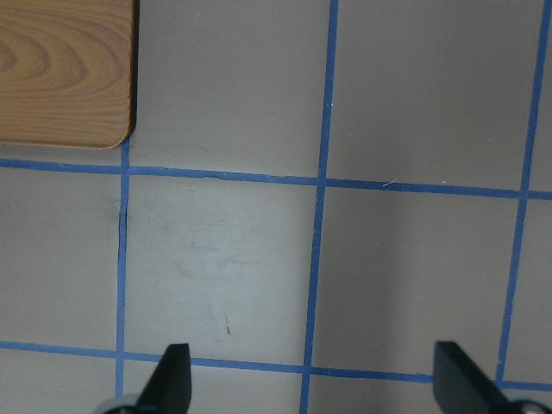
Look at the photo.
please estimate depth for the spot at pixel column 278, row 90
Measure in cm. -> approximately 47.5 centimeters
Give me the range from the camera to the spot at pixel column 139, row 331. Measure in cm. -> approximately 51.1 centimeters
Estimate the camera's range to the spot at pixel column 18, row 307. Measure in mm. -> approximately 514 millimeters
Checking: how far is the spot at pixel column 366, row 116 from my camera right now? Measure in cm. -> approximately 47.4 centimeters
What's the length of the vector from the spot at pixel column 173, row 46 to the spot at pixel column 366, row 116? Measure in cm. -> approximately 24.4 centimeters
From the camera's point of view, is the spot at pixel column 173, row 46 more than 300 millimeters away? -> yep
